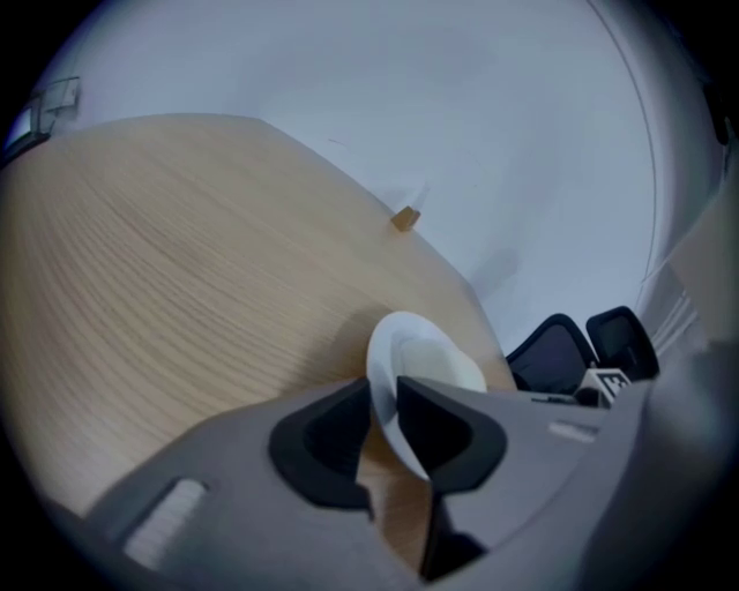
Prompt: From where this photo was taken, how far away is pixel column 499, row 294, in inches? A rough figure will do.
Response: It's roughly 29in from the lens.

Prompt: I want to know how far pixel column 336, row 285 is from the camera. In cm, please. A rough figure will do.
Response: 16cm, roughly.

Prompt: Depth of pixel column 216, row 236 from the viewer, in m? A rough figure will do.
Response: Close to 0.10m.

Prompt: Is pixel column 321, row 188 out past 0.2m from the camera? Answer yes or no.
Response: yes

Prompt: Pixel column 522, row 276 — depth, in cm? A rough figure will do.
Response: The depth is 66cm.

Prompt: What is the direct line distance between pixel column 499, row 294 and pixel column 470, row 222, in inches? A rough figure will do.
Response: 17in

